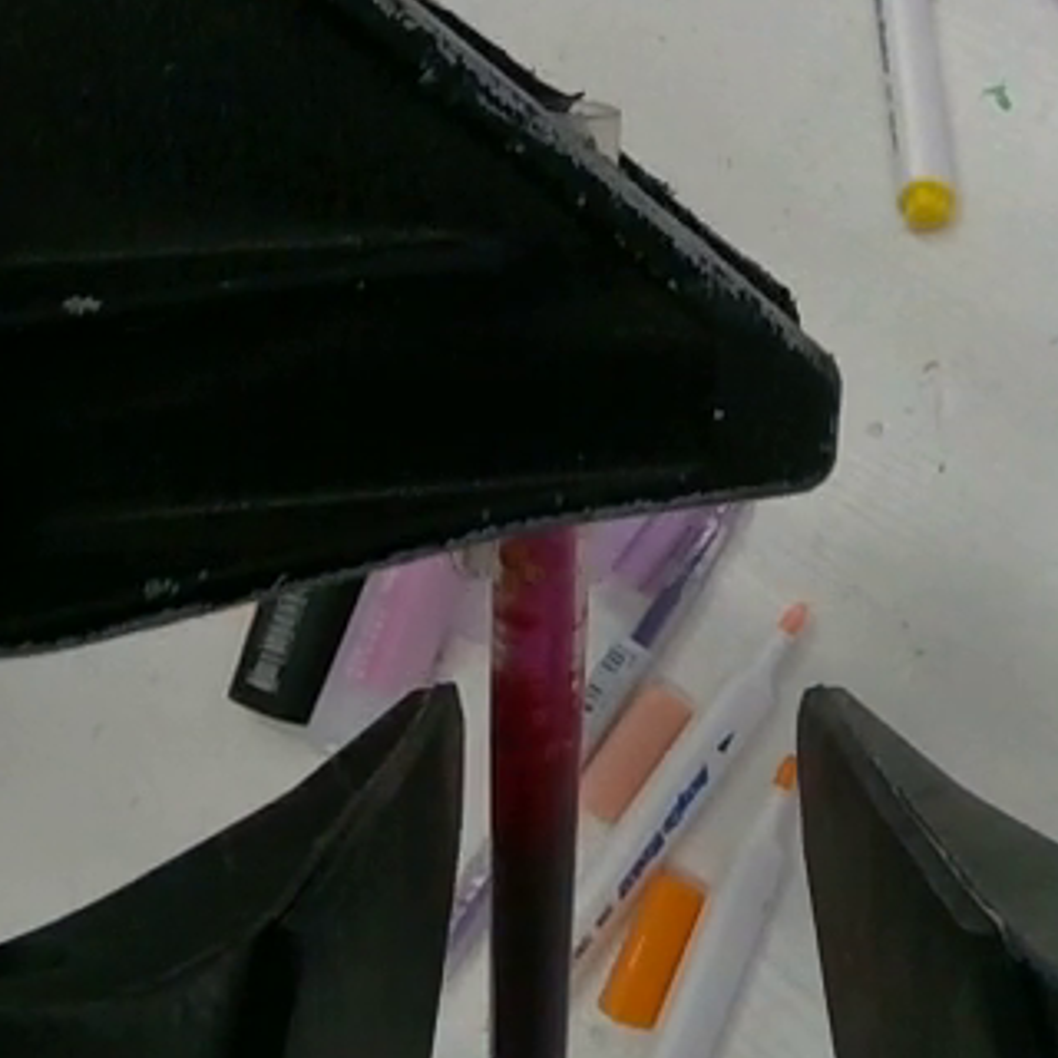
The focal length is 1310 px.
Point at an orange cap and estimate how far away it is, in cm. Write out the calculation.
Location: (666, 914)
Edges: (622, 1024), (683, 874)
Span in the image = √((683 − 622)² + (1024 − 874)²) = 162 px
Actual span ≈ 3.3 cm
Depth = focal length × actual span ÷ span in the image = 1310 × 3.3 ÷ 162 = 26.7 cm
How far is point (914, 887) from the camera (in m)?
0.09
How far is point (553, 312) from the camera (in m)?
0.10
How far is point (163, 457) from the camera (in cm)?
9.9
